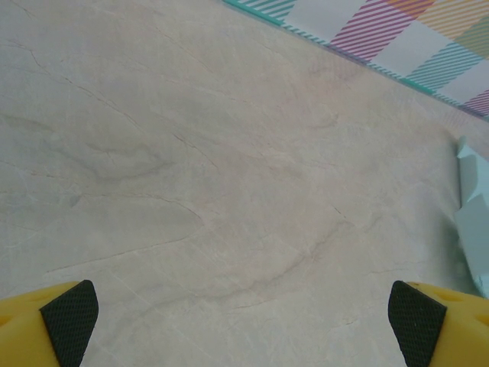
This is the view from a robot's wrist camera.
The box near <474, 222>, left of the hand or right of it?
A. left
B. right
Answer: B
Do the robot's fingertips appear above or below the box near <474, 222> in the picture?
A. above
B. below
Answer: B
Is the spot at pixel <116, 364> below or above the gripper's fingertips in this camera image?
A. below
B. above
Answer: A
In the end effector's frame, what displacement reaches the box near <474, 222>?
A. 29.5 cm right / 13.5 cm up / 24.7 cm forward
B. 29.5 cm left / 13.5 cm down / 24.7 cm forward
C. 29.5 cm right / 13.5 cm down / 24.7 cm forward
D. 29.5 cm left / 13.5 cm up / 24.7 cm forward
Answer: C
